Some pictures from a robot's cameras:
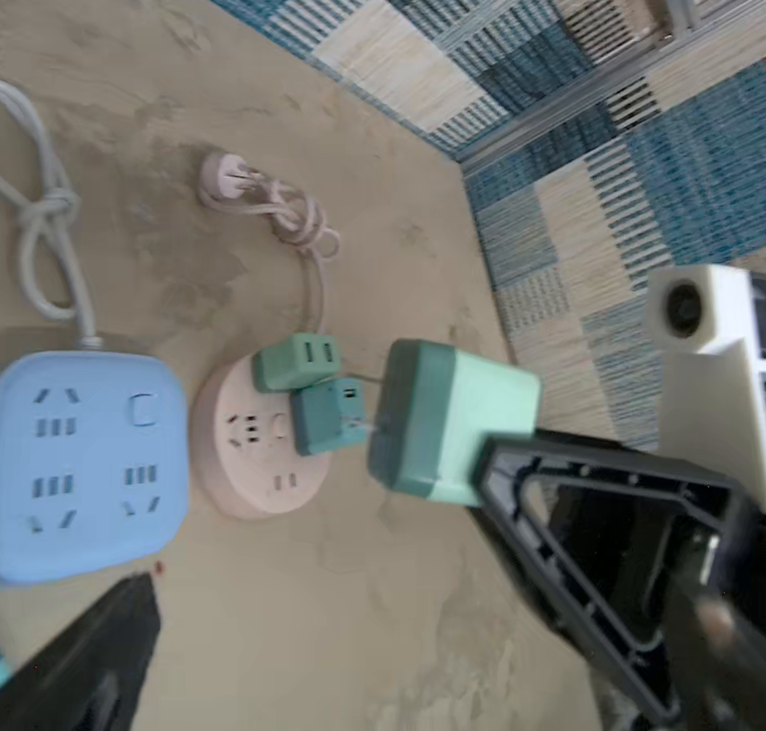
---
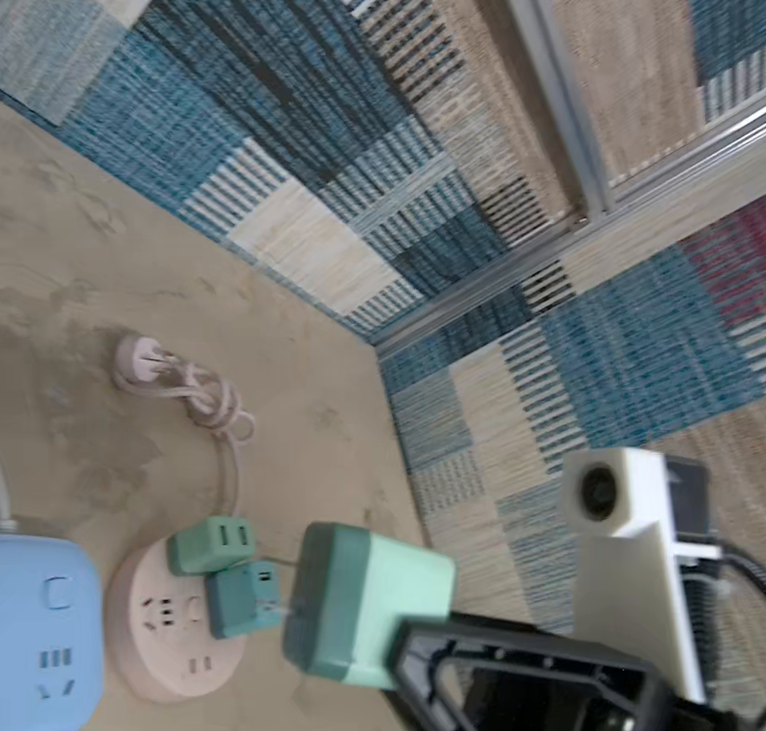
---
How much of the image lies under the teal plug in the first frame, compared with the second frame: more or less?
more

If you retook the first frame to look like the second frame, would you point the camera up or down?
up

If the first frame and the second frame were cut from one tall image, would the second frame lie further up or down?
up

